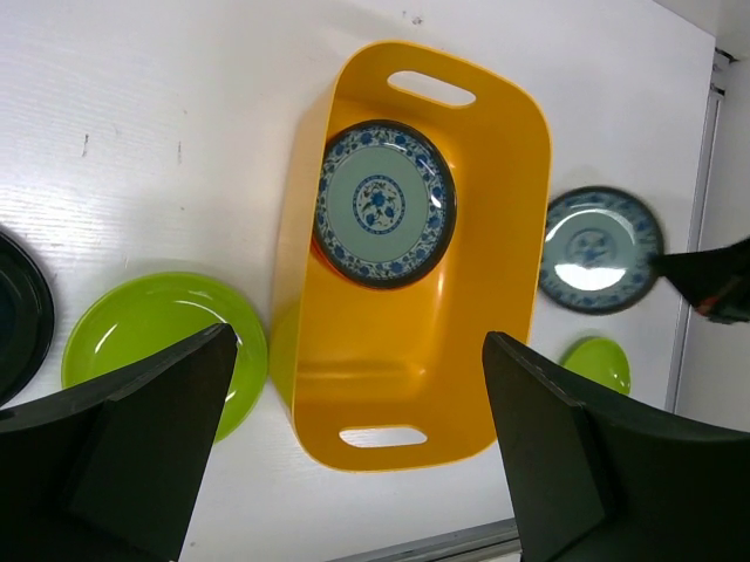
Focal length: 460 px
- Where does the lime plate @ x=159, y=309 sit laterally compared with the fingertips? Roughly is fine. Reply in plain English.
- Seen from the wrist camera, the lime plate @ x=159, y=309 is offset from the fingertips by 17 centimeters to the left.
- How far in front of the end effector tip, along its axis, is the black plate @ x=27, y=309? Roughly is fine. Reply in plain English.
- For the fingertips to be even with the black plate @ x=27, y=309, the arm must advance 10 centimeters.
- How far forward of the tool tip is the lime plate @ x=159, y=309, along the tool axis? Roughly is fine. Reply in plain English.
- Projected onto the approach axis, the distance from the fingertips to the lime plate @ x=159, y=309 comes to 13 centimeters.
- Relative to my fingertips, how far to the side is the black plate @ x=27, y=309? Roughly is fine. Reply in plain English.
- The left/right displacement of the black plate @ x=27, y=309 relative to the tool tip is 24 centimeters to the left.
